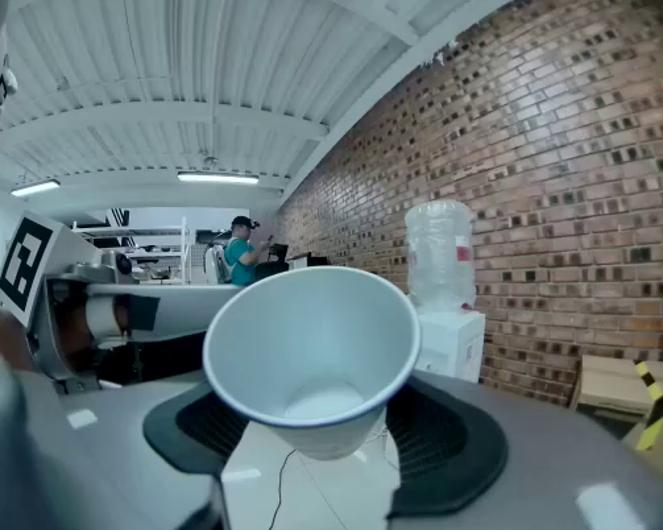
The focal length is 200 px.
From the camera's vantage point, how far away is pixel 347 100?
1.730 m

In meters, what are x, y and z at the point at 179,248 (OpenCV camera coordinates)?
(-2.394, -0.280, 2.667)

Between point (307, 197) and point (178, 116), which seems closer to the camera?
point (178, 116)

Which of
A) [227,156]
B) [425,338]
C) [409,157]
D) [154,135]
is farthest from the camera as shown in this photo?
[227,156]

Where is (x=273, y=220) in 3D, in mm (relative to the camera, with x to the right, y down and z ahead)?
(-1201, -928, 3994)

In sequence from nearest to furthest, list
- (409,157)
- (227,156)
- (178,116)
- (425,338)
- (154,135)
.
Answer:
(425,338) < (409,157) < (178,116) < (154,135) < (227,156)

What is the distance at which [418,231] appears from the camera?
75.0 centimetres

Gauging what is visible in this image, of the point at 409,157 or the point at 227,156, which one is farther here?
the point at 227,156

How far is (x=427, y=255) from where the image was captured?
71.5 centimetres

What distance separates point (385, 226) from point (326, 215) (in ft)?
3.000

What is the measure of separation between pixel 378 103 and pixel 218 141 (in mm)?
2069

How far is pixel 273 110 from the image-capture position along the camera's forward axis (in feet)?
5.981

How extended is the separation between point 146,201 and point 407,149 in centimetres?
379.5

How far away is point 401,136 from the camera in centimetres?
121.0

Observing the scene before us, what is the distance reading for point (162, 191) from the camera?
260.0 cm

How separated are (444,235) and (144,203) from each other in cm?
414.8

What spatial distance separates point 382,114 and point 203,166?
275.9 centimetres

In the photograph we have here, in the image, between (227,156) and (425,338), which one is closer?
(425,338)

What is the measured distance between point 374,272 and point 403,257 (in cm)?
29.8

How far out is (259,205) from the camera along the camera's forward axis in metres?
3.567

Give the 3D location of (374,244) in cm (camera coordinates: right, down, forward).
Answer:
(33.3, -15.7, 150.5)

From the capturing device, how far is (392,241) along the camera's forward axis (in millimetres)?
1353

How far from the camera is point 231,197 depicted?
3.265 m
